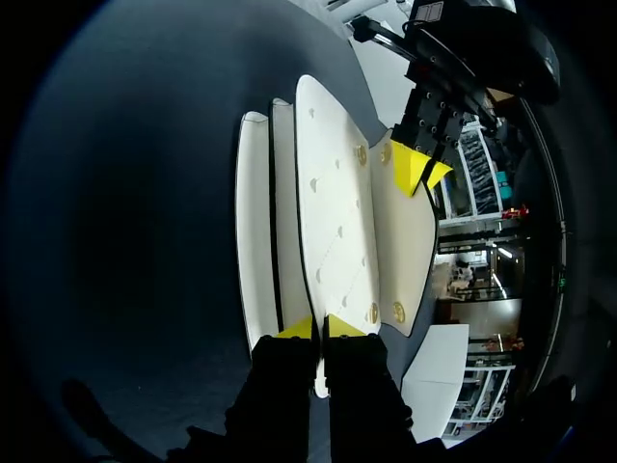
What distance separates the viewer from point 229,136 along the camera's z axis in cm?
13.1

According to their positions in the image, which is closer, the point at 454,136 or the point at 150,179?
the point at 150,179

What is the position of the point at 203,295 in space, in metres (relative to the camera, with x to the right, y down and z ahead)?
(-0.071, 0.035, 0.109)

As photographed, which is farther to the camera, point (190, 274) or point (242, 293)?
point (242, 293)

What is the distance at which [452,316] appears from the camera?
299.6cm

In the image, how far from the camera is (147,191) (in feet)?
0.28

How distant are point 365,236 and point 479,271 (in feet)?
13.36

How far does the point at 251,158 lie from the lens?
140 millimetres

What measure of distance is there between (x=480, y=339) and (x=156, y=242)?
3.41 meters

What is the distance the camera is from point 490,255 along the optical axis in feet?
8.99

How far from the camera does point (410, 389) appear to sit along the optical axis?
0.34 metres

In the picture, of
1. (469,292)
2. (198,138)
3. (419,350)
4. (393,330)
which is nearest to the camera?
(198,138)

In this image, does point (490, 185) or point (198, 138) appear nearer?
point (198, 138)

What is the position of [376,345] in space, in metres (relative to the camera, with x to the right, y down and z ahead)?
(0.025, 0.045, 0.075)

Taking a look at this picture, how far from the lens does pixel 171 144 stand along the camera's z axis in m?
0.10

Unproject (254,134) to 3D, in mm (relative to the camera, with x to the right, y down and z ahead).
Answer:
(-51, -84, 143)

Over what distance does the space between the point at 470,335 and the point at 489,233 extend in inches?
82.72

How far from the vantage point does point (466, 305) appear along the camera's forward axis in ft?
9.30

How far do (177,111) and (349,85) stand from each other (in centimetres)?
33.4

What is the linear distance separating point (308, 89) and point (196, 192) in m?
0.10

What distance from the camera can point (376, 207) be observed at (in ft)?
0.60

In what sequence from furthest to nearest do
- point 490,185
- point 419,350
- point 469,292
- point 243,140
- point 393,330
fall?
point 469,292
point 490,185
point 419,350
point 393,330
point 243,140

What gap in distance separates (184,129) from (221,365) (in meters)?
0.16
